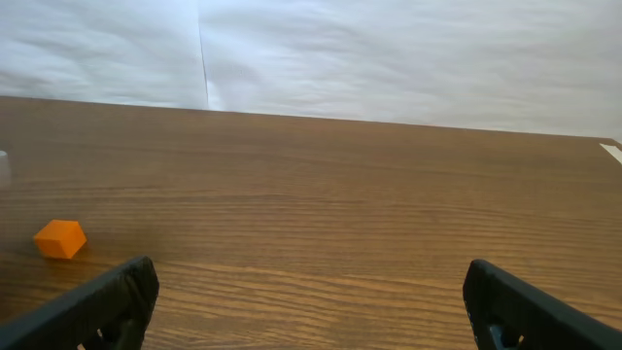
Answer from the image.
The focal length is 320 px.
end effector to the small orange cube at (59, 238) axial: 0.16 m
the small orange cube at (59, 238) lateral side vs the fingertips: left
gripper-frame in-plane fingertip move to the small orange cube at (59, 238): left by 0.24 m / down by 0.12 m
